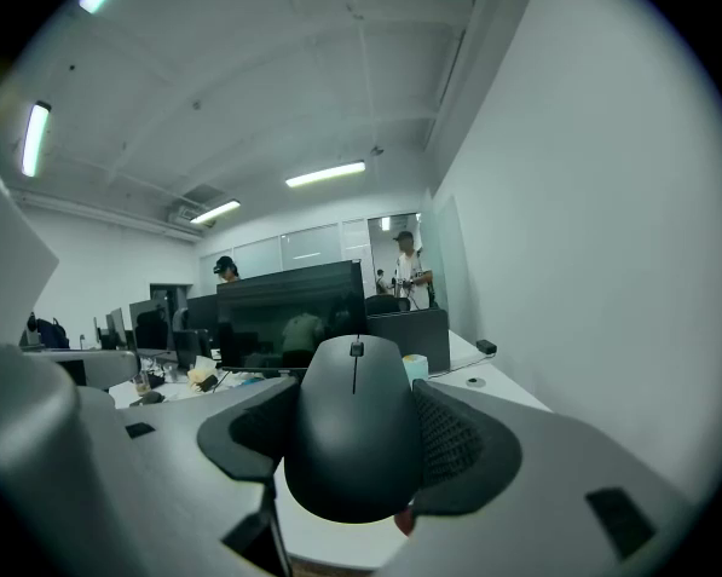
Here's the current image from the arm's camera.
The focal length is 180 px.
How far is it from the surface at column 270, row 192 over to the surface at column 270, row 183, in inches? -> around 10.8 inches
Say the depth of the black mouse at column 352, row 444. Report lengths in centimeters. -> around 6.6 centimeters
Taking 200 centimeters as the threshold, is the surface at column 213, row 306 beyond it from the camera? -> no
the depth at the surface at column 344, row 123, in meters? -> around 2.481 meters
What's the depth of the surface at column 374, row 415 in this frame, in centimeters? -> around 7.5 centimeters
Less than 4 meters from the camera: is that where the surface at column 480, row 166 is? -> yes
